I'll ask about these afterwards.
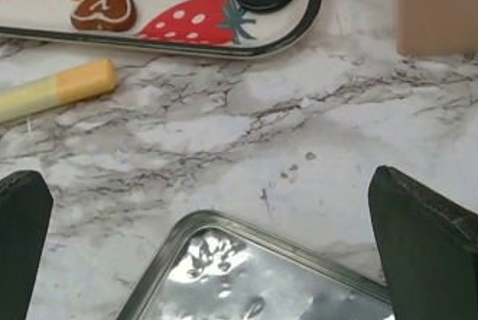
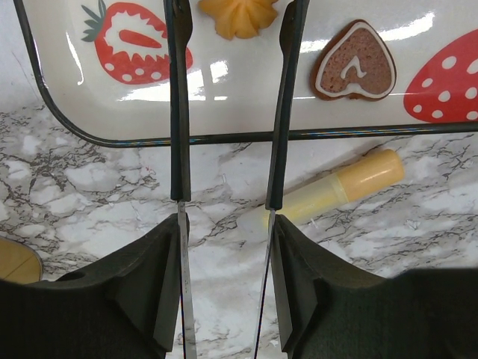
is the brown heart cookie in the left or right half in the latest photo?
right

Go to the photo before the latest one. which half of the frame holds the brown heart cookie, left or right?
left

